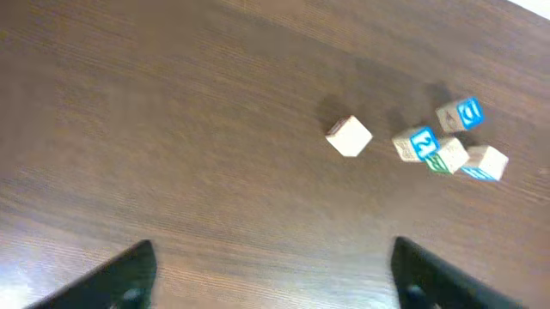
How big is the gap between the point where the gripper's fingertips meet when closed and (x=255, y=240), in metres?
0.215

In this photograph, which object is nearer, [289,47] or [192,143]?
[192,143]

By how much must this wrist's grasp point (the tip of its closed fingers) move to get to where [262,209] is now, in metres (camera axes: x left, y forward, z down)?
(0.013, 0.207, 0.024)

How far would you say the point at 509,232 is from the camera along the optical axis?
36.8 centimetres

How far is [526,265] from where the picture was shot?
1.223ft

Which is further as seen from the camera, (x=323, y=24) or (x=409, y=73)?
(x=409, y=73)

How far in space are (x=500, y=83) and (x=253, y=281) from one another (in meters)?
0.405

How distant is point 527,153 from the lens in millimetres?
376

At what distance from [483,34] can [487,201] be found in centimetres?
22.0

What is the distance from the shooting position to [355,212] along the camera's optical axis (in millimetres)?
324

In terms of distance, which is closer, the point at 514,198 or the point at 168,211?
the point at 168,211

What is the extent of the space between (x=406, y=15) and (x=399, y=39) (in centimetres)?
3.3

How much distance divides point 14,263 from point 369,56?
0.422 meters

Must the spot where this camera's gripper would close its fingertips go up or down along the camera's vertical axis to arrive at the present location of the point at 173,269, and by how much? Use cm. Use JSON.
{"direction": "down", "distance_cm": 8.3}

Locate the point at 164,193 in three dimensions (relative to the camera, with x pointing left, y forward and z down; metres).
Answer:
(0.113, 0.283, 0.039)

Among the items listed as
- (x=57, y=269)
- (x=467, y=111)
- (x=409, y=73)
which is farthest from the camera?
(x=409, y=73)

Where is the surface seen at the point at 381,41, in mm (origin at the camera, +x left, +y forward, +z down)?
(-127, 335, -138)

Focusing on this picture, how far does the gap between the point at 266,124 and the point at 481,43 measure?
0.309 meters

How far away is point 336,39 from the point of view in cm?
32.3

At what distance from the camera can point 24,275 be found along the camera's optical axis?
257 mm

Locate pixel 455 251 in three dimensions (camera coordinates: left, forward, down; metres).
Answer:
(-0.229, 0.351, 0.122)

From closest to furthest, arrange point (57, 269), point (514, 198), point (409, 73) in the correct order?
point (57, 269)
point (409, 73)
point (514, 198)

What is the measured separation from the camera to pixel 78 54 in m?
0.269

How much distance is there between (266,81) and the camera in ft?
1.004

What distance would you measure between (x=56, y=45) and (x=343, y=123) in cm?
29.5

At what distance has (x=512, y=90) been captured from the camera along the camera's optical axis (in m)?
0.373

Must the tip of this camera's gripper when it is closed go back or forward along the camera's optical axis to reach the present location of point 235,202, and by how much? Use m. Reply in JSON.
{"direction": "forward", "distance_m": 0.202}
